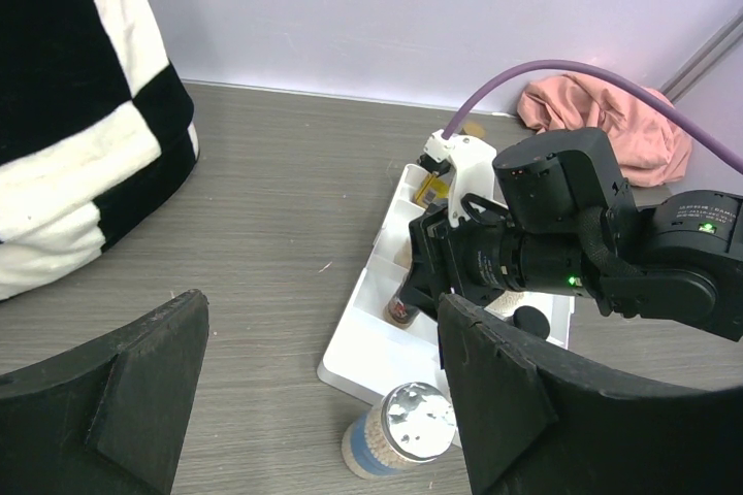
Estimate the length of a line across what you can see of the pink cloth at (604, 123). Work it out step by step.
Physical span ≈ 32.1 cm
Edges: (530, 83), (686, 169)
Apparent span = √((686 - 530)² + (169 - 83)²) = 178 px
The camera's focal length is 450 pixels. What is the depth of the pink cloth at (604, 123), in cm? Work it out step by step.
Distance from the camera = focal length × physical span / apparent span = 450 × 32.1 / 178 = 81.2 cm
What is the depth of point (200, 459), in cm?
42.3
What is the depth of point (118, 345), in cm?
9.7
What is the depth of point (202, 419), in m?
0.443
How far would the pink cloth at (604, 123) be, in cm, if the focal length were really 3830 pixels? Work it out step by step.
Distance from the camera = focal length × physical span / apparent span = 3830 × 32.1 / 178 = 690.7 cm
